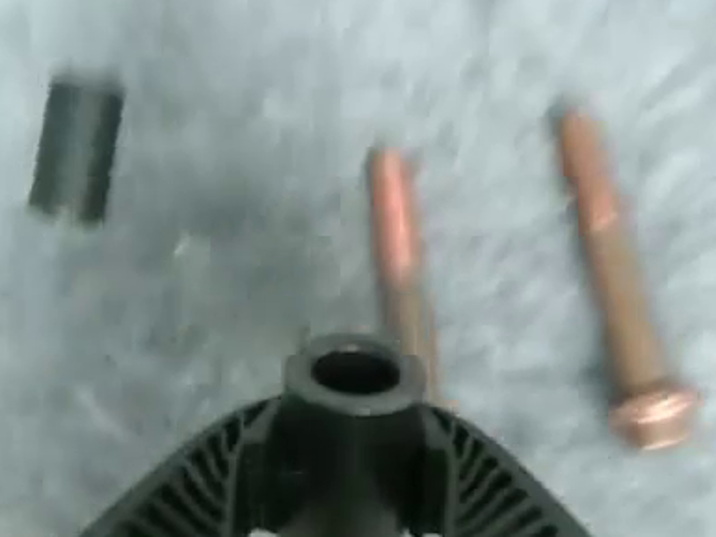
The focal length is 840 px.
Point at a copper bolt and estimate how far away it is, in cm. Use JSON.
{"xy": [653, 413], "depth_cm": 16.7}
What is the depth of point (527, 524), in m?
0.102
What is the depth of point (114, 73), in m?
0.226
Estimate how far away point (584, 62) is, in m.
0.197
